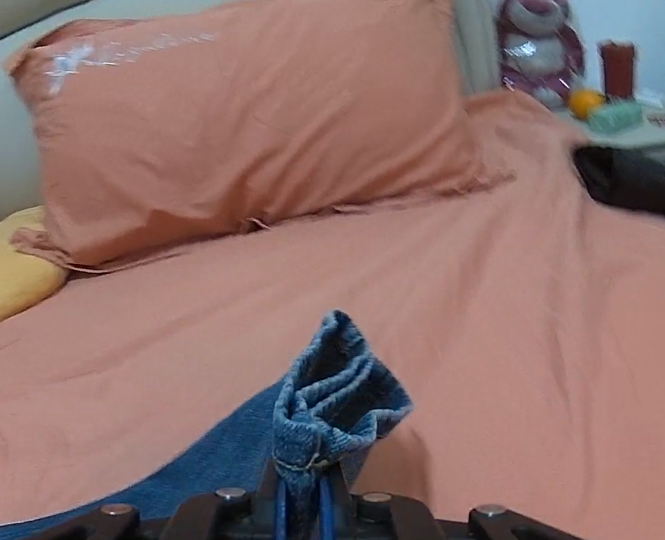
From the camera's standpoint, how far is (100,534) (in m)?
0.070

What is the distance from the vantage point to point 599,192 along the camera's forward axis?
580mm

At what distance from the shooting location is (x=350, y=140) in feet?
2.125

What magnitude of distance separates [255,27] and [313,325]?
0.438 metres

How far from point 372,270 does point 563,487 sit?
310 millimetres

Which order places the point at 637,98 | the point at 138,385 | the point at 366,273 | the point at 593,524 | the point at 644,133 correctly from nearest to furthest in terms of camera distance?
1. the point at 593,524
2. the point at 138,385
3. the point at 366,273
4. the point at 644,133
5. the point at 637,98

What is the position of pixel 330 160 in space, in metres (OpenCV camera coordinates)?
(-0.002, -0.139, 0.651)

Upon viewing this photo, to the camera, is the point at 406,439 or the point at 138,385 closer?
the point at 406,439

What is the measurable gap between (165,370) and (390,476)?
0.794ft

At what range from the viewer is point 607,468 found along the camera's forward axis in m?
0.281

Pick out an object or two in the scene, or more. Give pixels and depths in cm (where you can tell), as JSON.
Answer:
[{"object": "jeans", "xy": [339, 393]}, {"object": "bed", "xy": [557, 364], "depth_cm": 36.8}]

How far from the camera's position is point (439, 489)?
0.299 metres

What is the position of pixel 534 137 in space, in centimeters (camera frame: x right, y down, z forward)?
(30.9, -21.1, 74.7)

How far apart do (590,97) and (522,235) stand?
56.8 cm

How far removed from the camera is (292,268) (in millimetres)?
572

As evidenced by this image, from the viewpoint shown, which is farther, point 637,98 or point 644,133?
point 637,98

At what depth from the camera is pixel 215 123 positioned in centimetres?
63.0

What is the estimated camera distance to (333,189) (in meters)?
0.667
